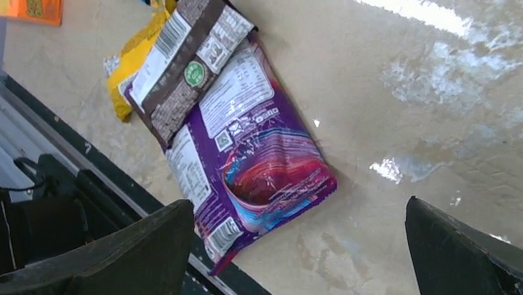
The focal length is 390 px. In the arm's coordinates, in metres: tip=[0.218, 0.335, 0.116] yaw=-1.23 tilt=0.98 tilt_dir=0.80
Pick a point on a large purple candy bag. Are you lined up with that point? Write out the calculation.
Large purple candy bag: pixel (245, 159)
Spot straight below the gripper: (392, 184)
Error right in the image ≈ -0.088 m
Error up in the image ≈ 0.014 m
Image right, in the arm's axes = (cos(yaw), sin(yaw)) = (cos(-1.23), sin(-1.23)) = (0.334, -0.942)
Image up, in the arm's axes = (-sin(yaw), cos(yaw)) = (0.942, 0.334)
Move = error right · image right + error up · image up = -0.088 · (0.334, -0.942) + 0.014 · (0.942, 0.334) = (-0.016, 0.088) m
Goal = tip + move = (0.218, 0.335) + (-0.016, 0.088) = (0.202, 0.423) m
Distance to move = √((-0.016)² + 0.088²) = 0.089 m
Lined up (within 0.02 m)? 0.089 ≥ 0.02, so no
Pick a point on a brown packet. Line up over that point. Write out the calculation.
Brown packet: pixel (199, 38)
Spot straight below the gripper: (392, 184)
Error right in the image ≈ -0.119 m
Error up in the image ≈ 0.096 m
Image right, in the arm's axes = (cos(yaw), sin(yaw)) = (cos(-1.23), sin(-1.23)) = (0.334, -0.942)
Image up, in the arm's axes = (-sin(yaw), cos(yaw)) = (0.942, 0.334)
Move = error right · image right + error up · image up = -0.119 · (0.334, -0.942) + 0.096 · (0.942, 0.334) = (0.051, 0.144) m
Goal = tip + move = (0.218, 0.335) + (0.051, 0.144) = (0.269, 0.479) m
Distance to move = √(0.051² + 0.144²) = 0.153 m
Already lined up (within 0.02 m)? 0.153 ≥ 0.02, so no
